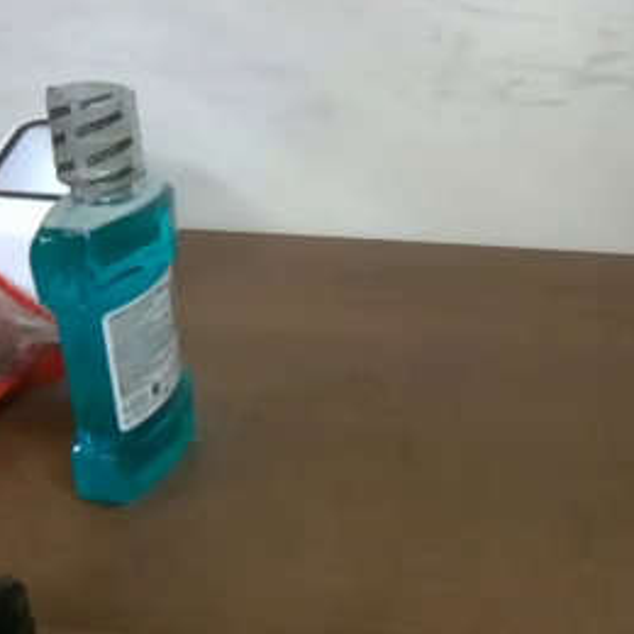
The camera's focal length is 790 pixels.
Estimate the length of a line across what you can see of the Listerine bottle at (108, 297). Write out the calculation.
Real size ≈ 17.8 cm
Endpoints: (87, 84), (130, 502)
Size in the image = √((130 - 87)² + (502 - 84)²) = 420 px
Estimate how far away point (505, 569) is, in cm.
33.3
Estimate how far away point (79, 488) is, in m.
0.35
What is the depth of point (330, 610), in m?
0.31
